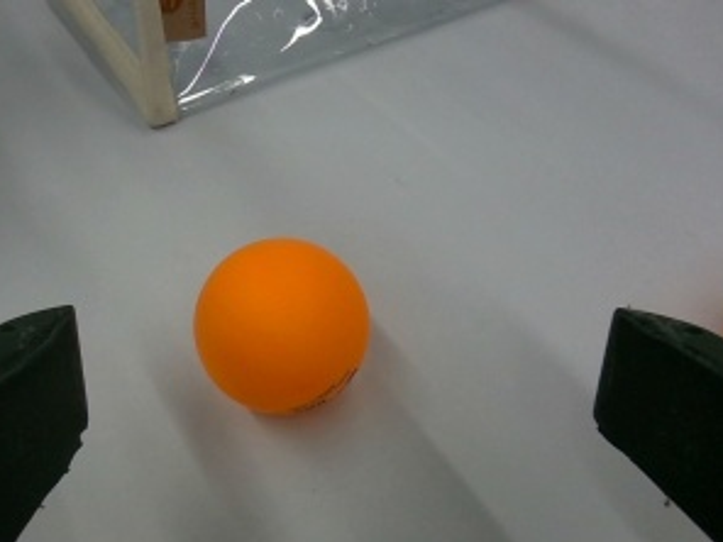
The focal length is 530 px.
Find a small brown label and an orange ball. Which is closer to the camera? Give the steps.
Small brown label: pixel (189, 30), depth ≈ 18.6 cm
Orange ball: pixel (282, 321), depth ≈ 10.7 cm
Comparison: 10.7 < 18.6
Closer: orange ball
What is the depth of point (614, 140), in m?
0.19
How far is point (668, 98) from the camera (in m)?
0.20
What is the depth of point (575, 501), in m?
0.12
